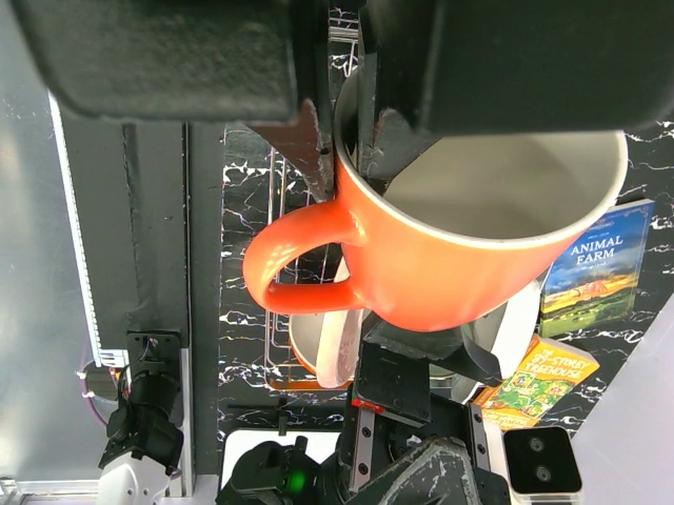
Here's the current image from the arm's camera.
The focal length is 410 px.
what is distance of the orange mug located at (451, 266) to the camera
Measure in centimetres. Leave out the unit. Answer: 10.6
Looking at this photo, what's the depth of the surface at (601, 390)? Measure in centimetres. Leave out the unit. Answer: 75.8
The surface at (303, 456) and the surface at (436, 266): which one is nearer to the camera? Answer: surface at (436, 266)
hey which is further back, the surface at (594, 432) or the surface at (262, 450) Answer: surface at (594, 432)
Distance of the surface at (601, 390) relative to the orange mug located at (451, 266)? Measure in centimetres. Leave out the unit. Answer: 84.3
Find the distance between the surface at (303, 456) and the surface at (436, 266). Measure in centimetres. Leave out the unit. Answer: 26.3
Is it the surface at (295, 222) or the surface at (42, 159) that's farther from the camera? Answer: surface at (42, 159)
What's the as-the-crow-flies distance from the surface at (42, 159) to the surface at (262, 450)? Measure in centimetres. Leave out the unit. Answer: 38.0
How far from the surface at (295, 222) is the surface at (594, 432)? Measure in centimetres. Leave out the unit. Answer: 90.6
